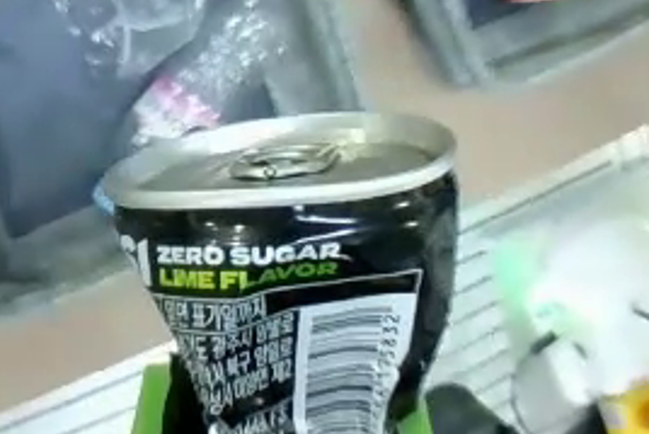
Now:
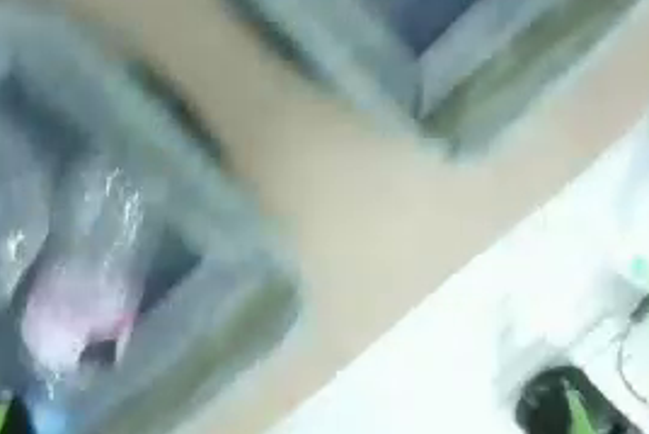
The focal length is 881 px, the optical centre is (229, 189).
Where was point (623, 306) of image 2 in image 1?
[519, 349]
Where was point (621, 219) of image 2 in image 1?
[539, 266]
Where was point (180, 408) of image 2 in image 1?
hidden
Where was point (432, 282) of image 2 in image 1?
hidden
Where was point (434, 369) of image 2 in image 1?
hidden
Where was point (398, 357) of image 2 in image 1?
hidden
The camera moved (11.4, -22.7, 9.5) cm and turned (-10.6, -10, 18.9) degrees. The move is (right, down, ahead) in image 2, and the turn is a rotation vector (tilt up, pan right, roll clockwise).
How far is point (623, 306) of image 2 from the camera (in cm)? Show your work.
Match in image 1: (519, 349)
Lens distortion: too large to triangulate
Depth by eye: about 73.4 cm
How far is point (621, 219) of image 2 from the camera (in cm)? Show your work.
Match in image 1: (539, 266)
Lens distortion: too large to triangulate
Depth by eye: about 68.7 cm
